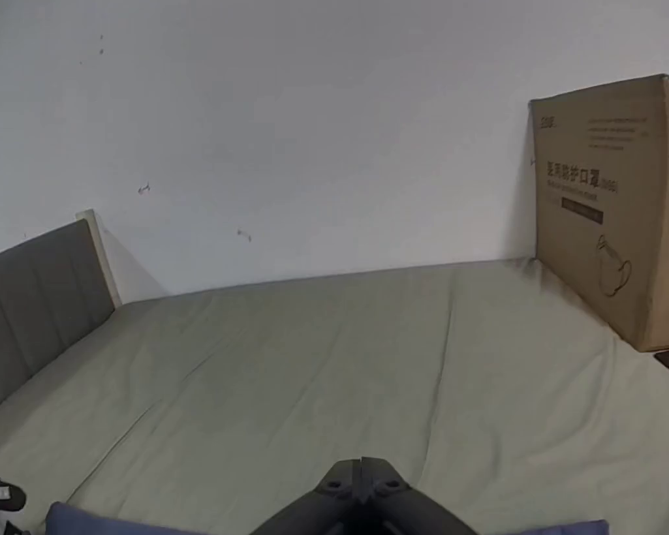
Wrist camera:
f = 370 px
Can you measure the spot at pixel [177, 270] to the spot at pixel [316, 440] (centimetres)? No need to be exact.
96 centimetres
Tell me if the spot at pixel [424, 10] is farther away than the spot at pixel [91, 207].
no
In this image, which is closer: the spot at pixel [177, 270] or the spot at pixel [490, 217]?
the spot at pixel [490, 217]
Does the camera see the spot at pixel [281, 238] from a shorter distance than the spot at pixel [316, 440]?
no
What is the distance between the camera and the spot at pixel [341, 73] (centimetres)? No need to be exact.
99 centimetres
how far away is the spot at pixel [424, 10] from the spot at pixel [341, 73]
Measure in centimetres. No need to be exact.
31 centimetres
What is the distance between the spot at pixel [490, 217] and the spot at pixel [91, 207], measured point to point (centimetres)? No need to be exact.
140 centimetres
